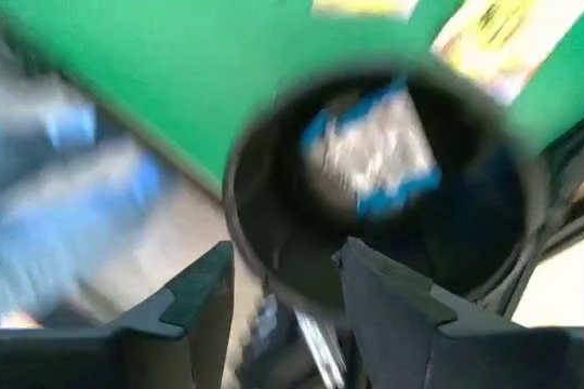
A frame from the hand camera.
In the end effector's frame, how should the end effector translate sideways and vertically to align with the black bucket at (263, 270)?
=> Move the gripper 0.7cm left and 8.1cm down.
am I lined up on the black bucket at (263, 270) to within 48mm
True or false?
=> false
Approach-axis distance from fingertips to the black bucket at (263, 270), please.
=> About 11.5cm, forward only.
